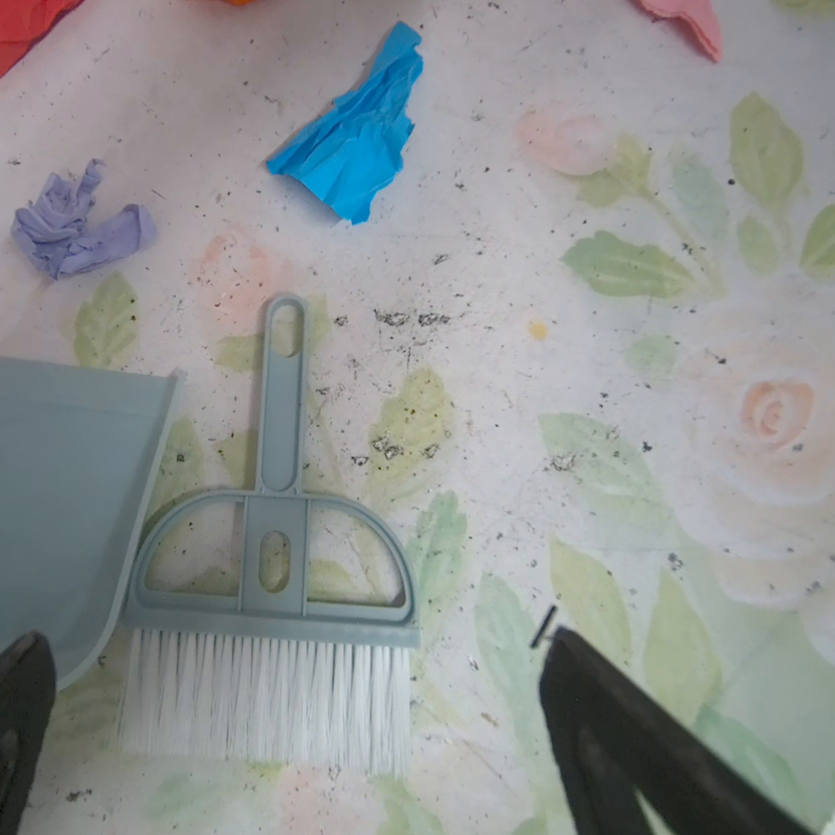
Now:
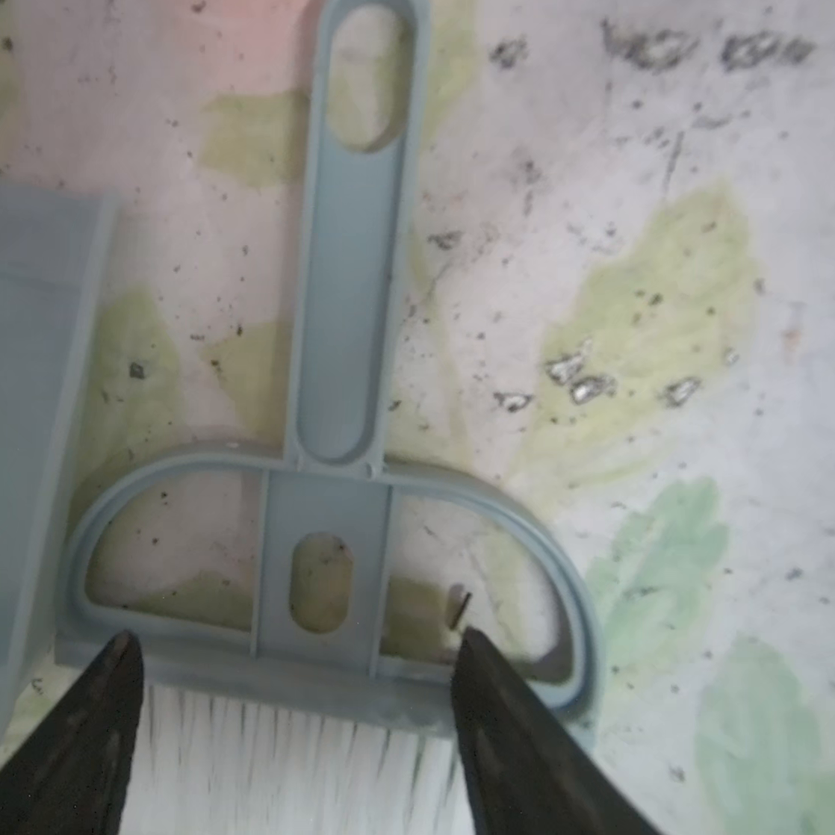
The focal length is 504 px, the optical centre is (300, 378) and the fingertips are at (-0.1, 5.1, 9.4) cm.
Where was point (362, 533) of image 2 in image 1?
[294, 529]
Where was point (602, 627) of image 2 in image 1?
[417, 575]
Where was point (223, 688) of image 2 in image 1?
[222, 629]
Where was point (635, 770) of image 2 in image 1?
[452, 665]
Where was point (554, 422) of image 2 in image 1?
[379, 469]
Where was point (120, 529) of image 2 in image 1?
[165, 547]
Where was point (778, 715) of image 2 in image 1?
[513, 618]
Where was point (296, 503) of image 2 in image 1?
[261, 515]
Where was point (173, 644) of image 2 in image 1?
[193, 609]
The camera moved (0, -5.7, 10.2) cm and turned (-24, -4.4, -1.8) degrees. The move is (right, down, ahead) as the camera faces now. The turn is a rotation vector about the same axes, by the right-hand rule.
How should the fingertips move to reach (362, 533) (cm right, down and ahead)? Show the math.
Same point in image 1: (294, 529)
Lens distortion: small
With the camera's turn undone = (294, 529) rotated by (24, 4.4, 1.8) degrees = (332, 314)
Parallax in y = 314 - 533 = -219 px
Pixels from centre = 314 - 378 = -64 px
Depth = (focal length * move down - pixels from centre * move ahead) / parallax = (504 * (-5.7) - (-64) * 10.2) / (-219) = (-2872.8 - (-652.8)) / (-219) = -2220 / (-219) = 10.1 cm
Right of the camera ≈ 1.3 cm
Down from the camera ≈ 2.9 cm
Offset = (right, down, depth) - fingertips = (1.3, 2.9, 10.1) - (-0.1, 5.1, 9.4) = (1.4, -2.2, 0.7) cm
Between the fingers? no
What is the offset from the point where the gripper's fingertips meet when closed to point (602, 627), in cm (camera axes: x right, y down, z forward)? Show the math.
Same point in image 1: (417, 575)
Lens distortion: small
With the camera's turn undone = (417, 575) rotated by (24, 4.4, 1.8) degrees = (447, 360)
Parallax in y = 360 - 627 = -267 px
Pixels from centre = 360 - 378 = -18 px
Depth = (focal length * move down - pixels from centre * move ahead) / parallax = (504 * (-5.7) - (-18) * 10.2) / (-267) = (-2872.8 - (-183.6)) / (-267) = -2689.2 / (-267) = 10.1 cm
Right of the camera ≈ 6.1 cm
Down from the camera ≈ 4.7 cm
Offset = (right, down, depth) - fingertips = (6.1, 4.7, 10.1) - (-0.1, 5.1, 9.4) = (6.2, -0.4, 0.7) cm
Between the fingers? no
